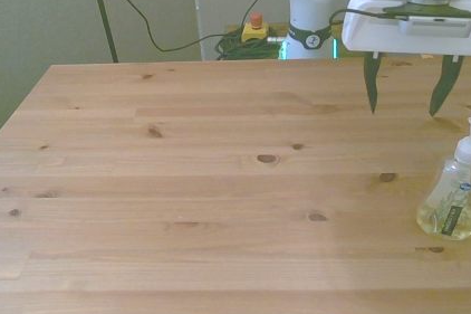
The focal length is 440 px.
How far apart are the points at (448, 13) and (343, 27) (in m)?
0.133
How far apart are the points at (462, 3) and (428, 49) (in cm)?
7.0
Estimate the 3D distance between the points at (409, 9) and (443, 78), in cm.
11.7
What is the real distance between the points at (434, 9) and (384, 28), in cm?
6.4
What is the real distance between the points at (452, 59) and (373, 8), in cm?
13.6
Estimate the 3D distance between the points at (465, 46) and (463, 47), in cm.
0.3
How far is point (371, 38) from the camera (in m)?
0.592
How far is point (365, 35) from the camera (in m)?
0.590
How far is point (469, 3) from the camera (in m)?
0.564
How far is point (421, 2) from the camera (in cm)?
55.7
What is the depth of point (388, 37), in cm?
58.9
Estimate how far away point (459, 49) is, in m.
0.590
